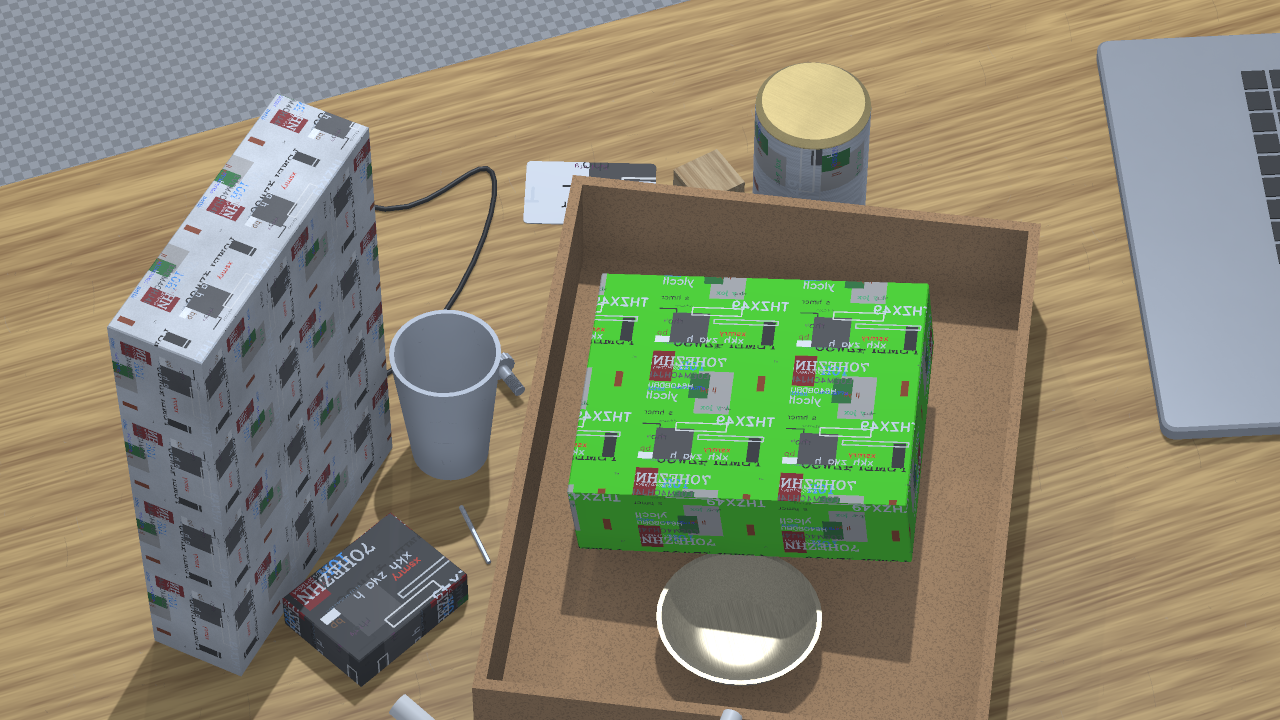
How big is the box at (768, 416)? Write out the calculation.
Actual span ≈ 21.0 cm
Endpoints: (580, 409), (925, 423)
Span in the image = √((925 − 580)² + (423 − 409)²) = 345 px
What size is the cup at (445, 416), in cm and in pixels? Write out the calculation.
Actual span ≈ 10.9 cm
Endpoints: (445, 310), (445, 479)
Span in the image = 479 − 310 = 169 px
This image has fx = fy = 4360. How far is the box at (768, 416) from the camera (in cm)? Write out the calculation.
Depth = focal length × actual span ÷ span in the image = 4360 × 21.0 ÷ 345 = 265.4 cm
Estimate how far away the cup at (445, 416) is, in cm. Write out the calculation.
Depth = focal length × actual span ÷ span in the image = 4360 × 10.9 ÷ 169 = 281.2 cm
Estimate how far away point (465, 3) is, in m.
3.895
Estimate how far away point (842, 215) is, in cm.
277.3
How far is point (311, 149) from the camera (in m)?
2.498
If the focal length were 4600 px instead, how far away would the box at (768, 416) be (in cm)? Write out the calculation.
Depth = focal length × actual span ÷ span in the image = 4600 × 21.0 ÷ 345 = 280.0 cm
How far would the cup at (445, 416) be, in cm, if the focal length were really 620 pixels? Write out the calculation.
Depth = focal length × actual span ÷ span in the image = 620 × 10.9 ÷ 169 = 40.0 cm
